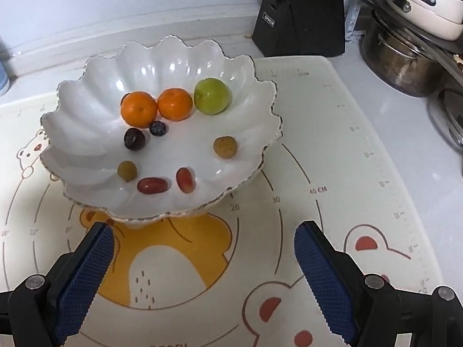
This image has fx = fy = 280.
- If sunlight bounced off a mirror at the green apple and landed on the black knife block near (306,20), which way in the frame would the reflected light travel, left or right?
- right
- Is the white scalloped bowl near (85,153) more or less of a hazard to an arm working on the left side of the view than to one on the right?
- more
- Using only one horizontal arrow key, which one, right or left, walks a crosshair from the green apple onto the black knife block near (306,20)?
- right
